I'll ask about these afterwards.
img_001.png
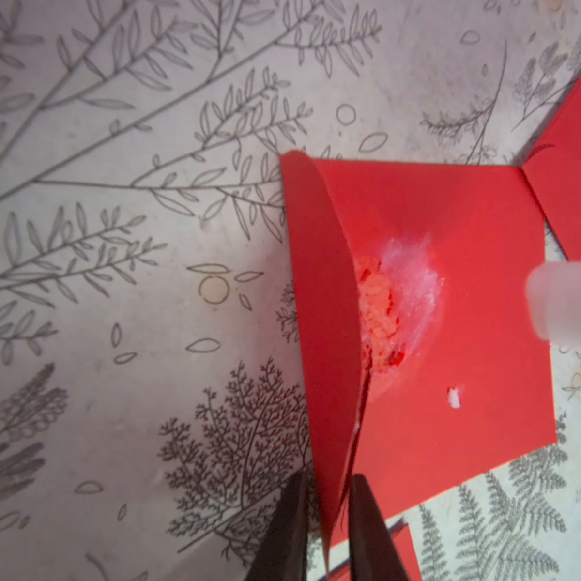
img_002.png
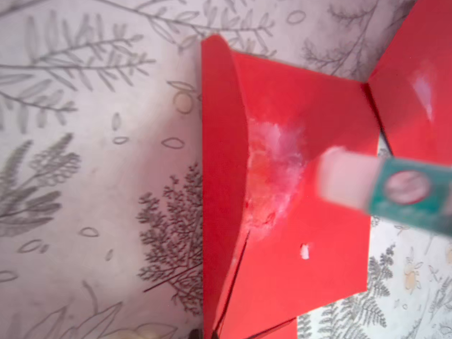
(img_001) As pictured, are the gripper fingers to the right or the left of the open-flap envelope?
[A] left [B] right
A
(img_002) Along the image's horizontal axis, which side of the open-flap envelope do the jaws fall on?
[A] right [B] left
B
